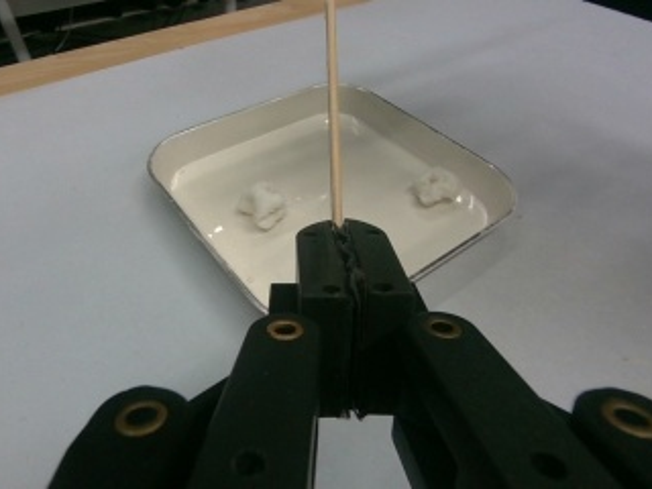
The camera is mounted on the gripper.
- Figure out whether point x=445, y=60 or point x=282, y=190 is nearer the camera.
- point x=282, y=190
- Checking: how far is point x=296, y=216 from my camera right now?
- ~229mm
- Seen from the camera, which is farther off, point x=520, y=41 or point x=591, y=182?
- point x=520, y=41
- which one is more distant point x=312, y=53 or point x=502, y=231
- point x=312, y=53
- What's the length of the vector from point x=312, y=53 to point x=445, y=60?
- ~107mm
